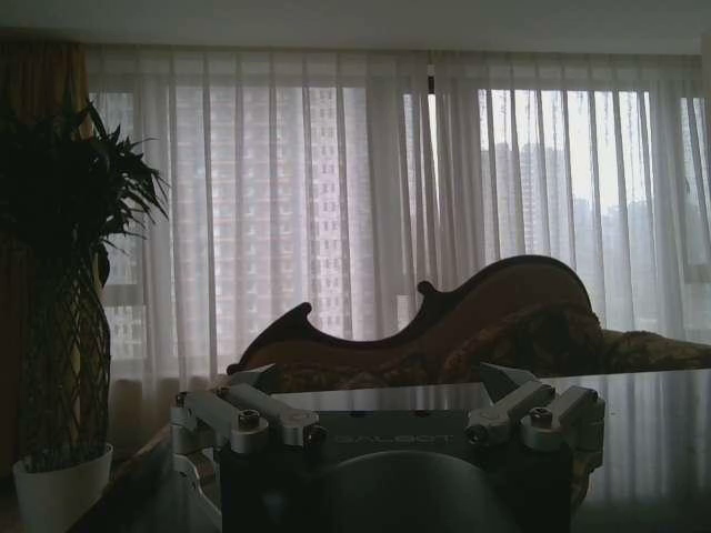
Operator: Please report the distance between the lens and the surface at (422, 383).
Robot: 1.72 metres
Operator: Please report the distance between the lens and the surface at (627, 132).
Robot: 2.75 metres
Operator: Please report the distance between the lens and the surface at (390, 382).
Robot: 1.71 metres
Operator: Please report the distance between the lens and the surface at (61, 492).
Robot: 1.57 metres
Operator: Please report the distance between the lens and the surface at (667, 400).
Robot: 0.60 metres
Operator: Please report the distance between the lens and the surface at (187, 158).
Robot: 2.46 metres
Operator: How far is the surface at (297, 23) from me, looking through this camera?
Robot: 2.15 metres
